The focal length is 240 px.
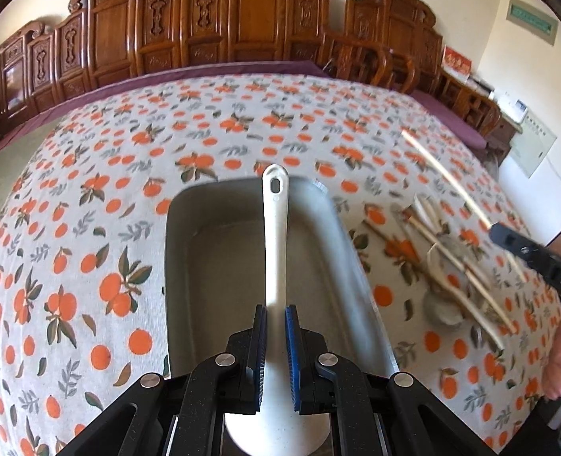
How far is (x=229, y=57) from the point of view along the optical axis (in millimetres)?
934

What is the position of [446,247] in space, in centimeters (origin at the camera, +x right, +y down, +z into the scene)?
(19.7, 1.9, 24.2)

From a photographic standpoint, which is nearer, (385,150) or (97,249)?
(97,249)

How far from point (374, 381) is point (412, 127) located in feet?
1.741

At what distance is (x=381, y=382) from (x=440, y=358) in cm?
15.9

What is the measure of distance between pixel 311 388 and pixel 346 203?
0.722ft

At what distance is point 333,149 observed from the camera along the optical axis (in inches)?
12.85

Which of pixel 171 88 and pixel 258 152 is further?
pixel 171 88

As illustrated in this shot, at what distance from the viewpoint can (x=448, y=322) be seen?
7.28 inches

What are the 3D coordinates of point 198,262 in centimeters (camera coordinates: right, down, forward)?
(-6.9, 2.8, 19.5)

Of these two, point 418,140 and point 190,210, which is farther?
point 418,140

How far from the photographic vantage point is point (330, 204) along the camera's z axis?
18.2cm

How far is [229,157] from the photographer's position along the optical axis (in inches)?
11.30

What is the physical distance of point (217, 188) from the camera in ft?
0.605

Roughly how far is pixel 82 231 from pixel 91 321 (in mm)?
106

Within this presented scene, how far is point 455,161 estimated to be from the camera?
1.292 feet

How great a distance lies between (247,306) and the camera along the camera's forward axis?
178mm

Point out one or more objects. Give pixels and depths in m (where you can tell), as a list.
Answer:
- long white plastic ladle-shaped spoon [275, 235]: 0.114 m
- grey rectangular metal tray [182, 259]
